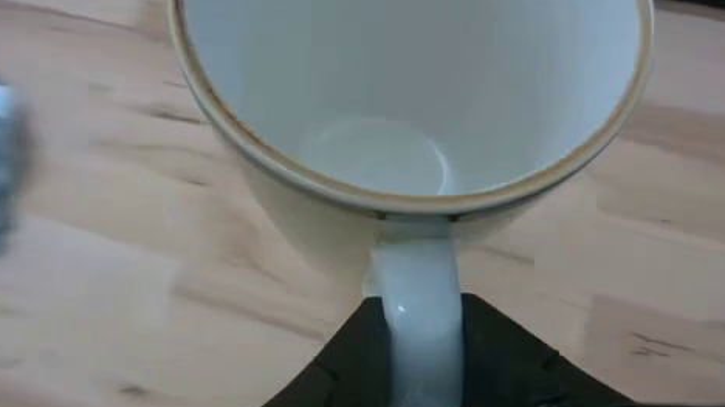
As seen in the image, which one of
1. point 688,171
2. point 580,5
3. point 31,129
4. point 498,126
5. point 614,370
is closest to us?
point 580,5

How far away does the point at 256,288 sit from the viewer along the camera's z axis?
0.27 m

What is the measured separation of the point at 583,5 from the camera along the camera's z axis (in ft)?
0.37

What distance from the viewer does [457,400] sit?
0.291 ft

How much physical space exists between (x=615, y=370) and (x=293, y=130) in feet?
0.67

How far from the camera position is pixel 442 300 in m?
0.09

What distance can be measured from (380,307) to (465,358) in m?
0.02

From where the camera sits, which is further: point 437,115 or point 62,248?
point 62,248

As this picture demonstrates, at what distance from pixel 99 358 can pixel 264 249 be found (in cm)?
10.6

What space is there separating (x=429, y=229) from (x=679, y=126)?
0.25 meters

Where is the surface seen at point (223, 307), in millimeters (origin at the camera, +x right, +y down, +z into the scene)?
(-75, 57, 271)

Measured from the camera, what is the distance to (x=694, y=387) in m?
0.24

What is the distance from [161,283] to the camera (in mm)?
277

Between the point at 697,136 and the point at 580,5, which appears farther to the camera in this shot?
the point at 697,136

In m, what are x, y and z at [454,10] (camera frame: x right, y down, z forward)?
(0.024, -0.051, 0.135)

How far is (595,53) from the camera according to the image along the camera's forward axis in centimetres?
11.0

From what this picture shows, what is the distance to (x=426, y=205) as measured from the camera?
0.09m

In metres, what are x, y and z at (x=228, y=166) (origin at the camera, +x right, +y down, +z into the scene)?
(-0.078, -0.021, 0.295)

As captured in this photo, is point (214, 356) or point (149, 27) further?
point (149, 27)

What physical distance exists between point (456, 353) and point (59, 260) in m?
0.28

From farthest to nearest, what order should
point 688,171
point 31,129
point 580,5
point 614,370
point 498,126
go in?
point 31,129 → point 688,171 → point 614,370 → point 498,126 → point 580,5

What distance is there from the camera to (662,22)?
0.979 ft
